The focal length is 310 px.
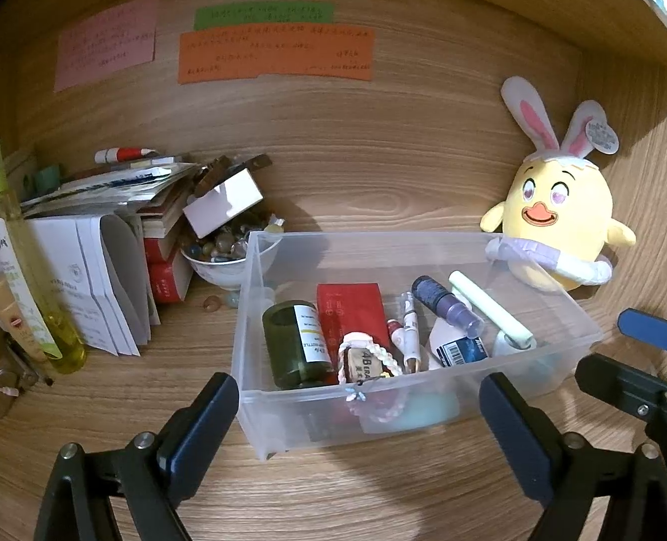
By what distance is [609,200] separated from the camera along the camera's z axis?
24.5 centimetres

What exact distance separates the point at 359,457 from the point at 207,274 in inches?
8.09

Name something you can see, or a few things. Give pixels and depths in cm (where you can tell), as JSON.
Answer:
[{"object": "clear plastic bin", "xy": [550, 334]}, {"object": "green bottle", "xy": [295, 344], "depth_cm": 19.2}, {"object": "table", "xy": [359, 517], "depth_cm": 13.7}]

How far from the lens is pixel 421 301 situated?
284mm

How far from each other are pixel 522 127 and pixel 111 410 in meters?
0.54

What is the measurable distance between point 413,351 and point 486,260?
0.15 meters

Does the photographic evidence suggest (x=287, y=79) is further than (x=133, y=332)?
Yes

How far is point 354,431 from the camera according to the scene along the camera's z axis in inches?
6.61

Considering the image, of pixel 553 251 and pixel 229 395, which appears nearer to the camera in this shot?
pixel 229 395

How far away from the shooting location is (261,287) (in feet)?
0.86

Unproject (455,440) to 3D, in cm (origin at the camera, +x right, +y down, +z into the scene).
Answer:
(8.4, 11.9, 18.0)

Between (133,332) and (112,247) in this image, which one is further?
(133,332)

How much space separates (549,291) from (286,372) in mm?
231

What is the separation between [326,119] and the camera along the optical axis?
31.1cm

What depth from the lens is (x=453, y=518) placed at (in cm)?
13.1

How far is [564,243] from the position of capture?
0.871 ft

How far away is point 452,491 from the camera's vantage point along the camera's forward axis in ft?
0.48

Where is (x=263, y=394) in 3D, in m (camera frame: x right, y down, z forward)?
(-0.033, 0.056, 0.129)
